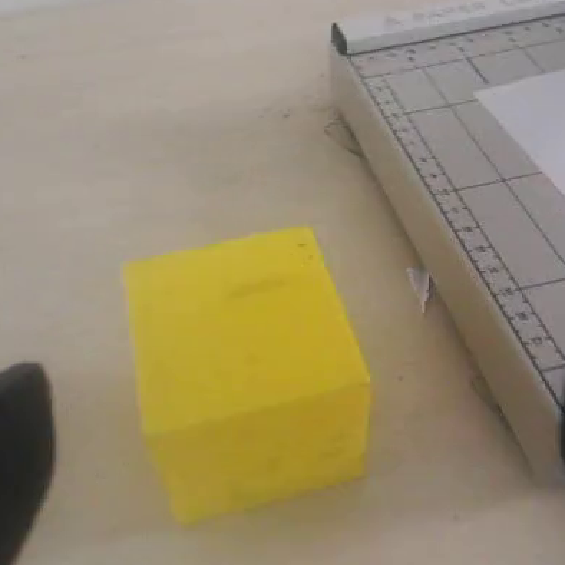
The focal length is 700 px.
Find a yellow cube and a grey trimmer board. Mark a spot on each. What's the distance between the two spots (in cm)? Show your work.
Yellow cube: pixel (243, 364), depth ≈ 18.7 cm
Grey trimmer board: pixel (456, 205), depth ≈ 26.1 cm
Gap across the image ≈ 8.6 cm
Depth gap = 26.1 − 18.7 = 7.4 cm
Distance = √(gap across the image² + depth gap²) = √(8.6² + 7.4²) = 11.3 cm
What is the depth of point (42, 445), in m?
0.121
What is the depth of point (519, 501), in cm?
22.0
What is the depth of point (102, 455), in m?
0.232
